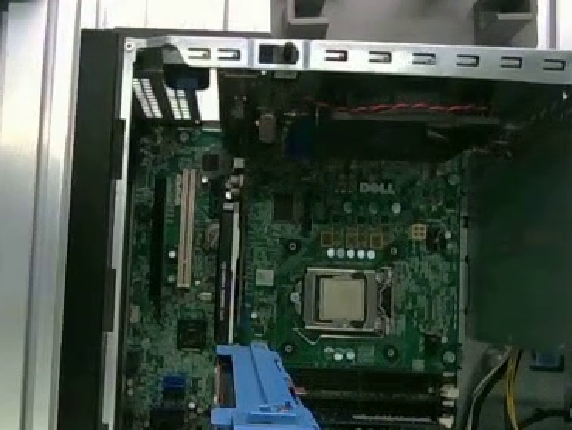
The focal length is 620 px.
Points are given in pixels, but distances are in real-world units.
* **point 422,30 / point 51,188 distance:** 0.316 metres
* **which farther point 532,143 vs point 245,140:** point 245,140
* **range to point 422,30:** 0.501 metres
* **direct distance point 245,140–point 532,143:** 0.195 metres
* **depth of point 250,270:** 0.457 metres
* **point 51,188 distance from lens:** 0.471 metres
